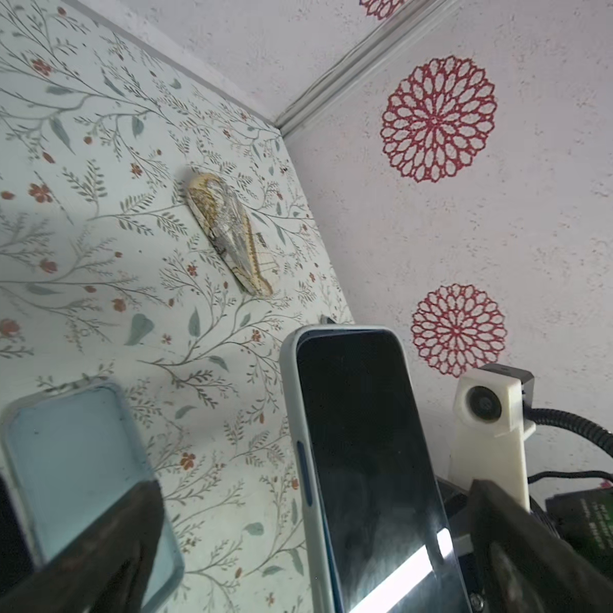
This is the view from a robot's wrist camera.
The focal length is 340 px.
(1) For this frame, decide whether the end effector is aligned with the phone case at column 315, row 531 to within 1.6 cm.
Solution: no
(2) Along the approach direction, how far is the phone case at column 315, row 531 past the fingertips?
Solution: about 0.5 in
